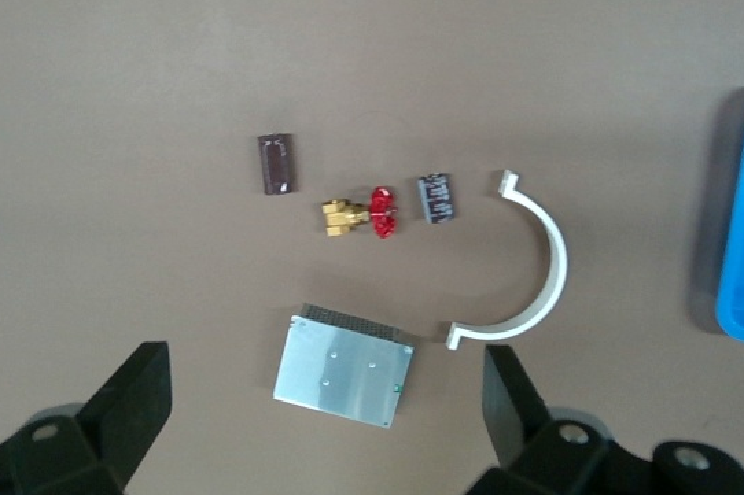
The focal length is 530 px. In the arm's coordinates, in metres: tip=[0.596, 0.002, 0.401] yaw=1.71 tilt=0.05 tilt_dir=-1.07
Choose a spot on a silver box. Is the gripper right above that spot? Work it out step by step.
Silver box: at (343, 368)
Going straight down, the gripper lands at: (367, 191)
Offset right in the picture ≈ -0.029 m
Offset up in the picture ≈ -0.182 m
Picture right, in the arm's axes = (cos(yaw), sin(yaw)) = (cos(1.71), sin(1.71)) = (-0.139, 0.990)
Picture up, in the arm's axes = (-sin(yaw), cos(yaw)) = (-0.990, -0.139)
Move = offset right × picture right + offset up × picture up = -0.029 × (-0.139, 0.990) + (-0.182) × (-0.990, -0.139) = (0.184, -0.003) m
New position = tip + move = (0.596, 0.002) + (0.184, -0.003) = (0.780, -0.001) m
Distance to move = √(0.184² + (-0.003)²) = 0.184 m
Lined up (within 0.02 m)? 0.184 ≥ 0.02, so no
